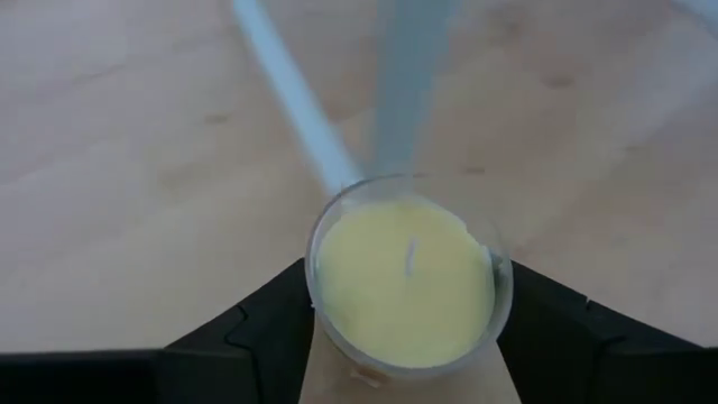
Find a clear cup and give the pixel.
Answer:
(406,273)

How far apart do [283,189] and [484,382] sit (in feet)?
0.32

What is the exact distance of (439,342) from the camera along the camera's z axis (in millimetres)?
87

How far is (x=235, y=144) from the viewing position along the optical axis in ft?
0.49

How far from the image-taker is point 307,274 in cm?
9.2

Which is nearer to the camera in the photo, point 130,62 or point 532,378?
point 532,378

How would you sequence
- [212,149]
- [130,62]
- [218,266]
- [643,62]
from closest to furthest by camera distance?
[218,266] < [212,149] < [130,62] < [643,62]

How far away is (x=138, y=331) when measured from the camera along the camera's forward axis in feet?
0.37

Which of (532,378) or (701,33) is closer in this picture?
(532,378)

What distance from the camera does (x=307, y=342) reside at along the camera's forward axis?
3.59 inches

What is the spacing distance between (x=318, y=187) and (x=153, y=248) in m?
0.06

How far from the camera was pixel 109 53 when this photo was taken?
0.562 feet

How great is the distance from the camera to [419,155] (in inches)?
6.25

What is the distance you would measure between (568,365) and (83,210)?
0.506ft

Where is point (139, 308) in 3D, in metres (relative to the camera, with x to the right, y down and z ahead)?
(-0.071, 0.033, 0.115)

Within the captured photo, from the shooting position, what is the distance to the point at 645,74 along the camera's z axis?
208mm

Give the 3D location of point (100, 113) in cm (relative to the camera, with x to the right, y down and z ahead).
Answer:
(-11.0, -3.9, 15.2)

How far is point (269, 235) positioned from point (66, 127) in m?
0.10
